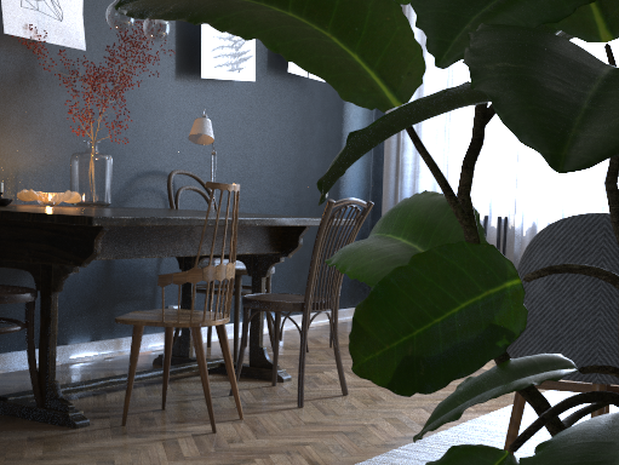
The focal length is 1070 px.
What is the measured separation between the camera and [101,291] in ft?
17.2

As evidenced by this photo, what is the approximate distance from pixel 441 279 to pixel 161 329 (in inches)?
195

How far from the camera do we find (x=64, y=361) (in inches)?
197

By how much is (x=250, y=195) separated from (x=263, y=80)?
67 cm

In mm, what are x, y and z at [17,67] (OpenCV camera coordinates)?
(-1246, -709, 4749)

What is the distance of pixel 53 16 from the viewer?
15.6ft

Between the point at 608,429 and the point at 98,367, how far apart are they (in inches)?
180

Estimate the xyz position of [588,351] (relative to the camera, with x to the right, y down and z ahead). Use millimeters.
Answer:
(740, 317, 2801)

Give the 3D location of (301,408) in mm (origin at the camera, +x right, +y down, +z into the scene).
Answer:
(-31, 677, 4136)

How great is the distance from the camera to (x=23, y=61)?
15.7ft

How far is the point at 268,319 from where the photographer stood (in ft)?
18.0

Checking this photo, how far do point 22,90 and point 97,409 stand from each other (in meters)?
1.55

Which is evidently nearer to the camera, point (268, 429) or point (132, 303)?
point (268, 429)

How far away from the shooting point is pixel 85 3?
5.06 meters

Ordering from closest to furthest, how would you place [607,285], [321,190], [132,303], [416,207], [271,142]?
[321,190] < [416,207] < [607,285] < [132,303] < [271,142]

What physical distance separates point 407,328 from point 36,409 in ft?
10.6

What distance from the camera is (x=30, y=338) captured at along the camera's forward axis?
3.76 meters

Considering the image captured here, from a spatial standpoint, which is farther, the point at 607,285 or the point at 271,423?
the point at 271,423

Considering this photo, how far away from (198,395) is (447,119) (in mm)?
3113

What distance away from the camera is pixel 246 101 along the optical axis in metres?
6.11

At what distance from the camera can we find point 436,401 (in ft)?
14.3

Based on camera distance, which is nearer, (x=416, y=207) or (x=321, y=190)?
(x=321, y=190)

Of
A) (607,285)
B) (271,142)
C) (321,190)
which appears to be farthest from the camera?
(271,142)
